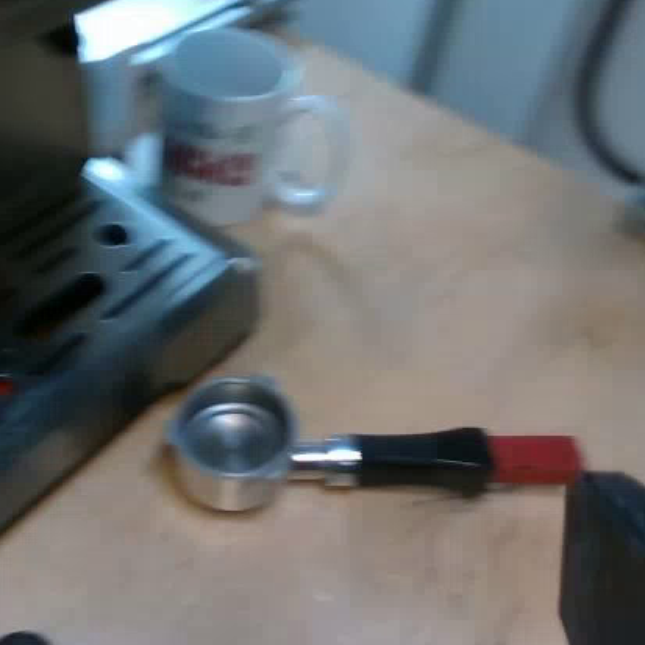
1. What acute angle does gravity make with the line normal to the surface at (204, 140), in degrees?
~88°
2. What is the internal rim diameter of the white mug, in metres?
~0.078m
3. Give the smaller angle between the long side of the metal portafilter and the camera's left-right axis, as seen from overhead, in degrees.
~1°
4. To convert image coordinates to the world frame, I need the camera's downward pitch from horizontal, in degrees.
~43°
